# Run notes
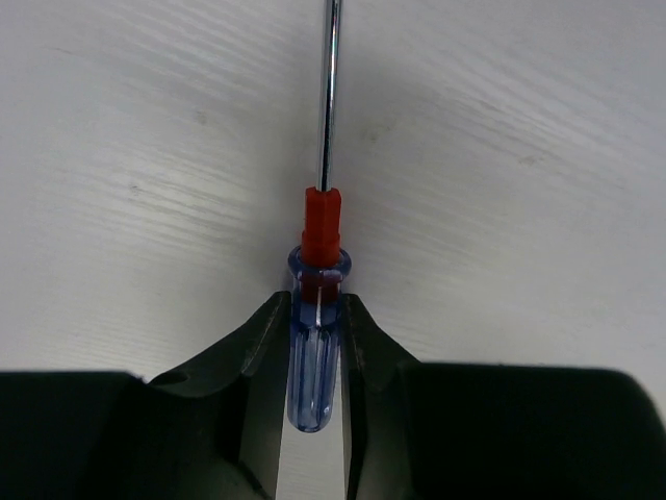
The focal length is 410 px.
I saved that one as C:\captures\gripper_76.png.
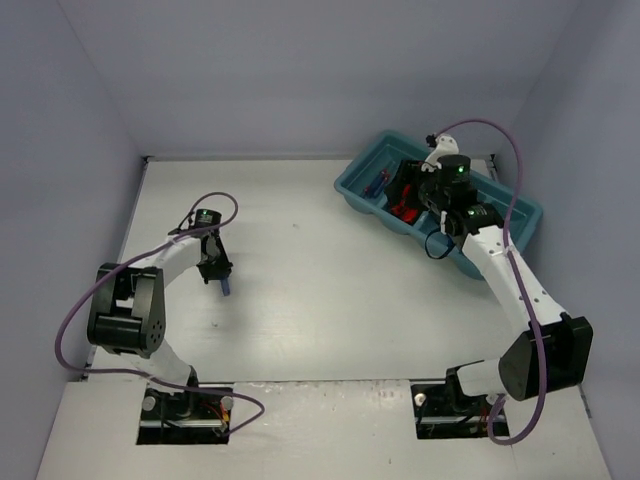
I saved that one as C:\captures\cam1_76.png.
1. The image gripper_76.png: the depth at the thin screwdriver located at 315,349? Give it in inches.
5.5
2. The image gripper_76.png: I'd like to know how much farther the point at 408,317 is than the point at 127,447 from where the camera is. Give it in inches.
5.0
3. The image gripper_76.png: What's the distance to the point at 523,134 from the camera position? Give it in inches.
5.1
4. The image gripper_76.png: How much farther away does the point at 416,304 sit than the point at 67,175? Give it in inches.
1.4
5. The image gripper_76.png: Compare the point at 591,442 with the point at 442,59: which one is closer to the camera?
point at 591,442
